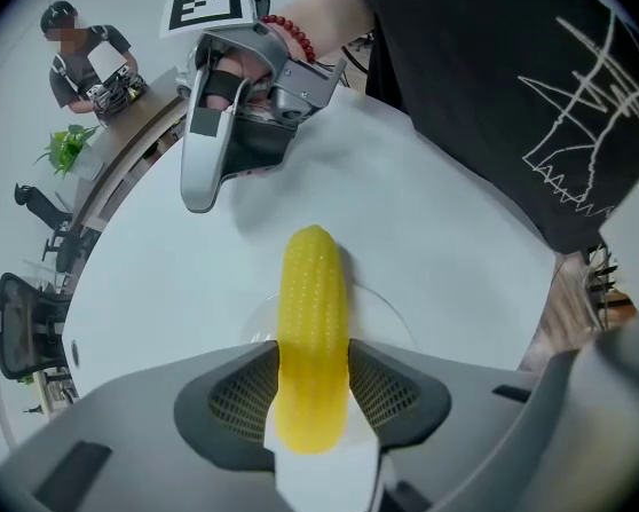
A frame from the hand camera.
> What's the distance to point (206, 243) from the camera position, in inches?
Depth: 7 in.
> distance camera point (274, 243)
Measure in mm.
Point (274, 243) sits about 175 mm away.
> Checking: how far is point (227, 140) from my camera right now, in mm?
The camera is 104 mm from point (227, 140).
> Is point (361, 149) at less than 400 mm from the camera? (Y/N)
Y.
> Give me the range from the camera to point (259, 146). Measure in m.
It's roughly 0.15 m from the lens.
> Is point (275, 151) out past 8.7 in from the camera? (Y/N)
N.
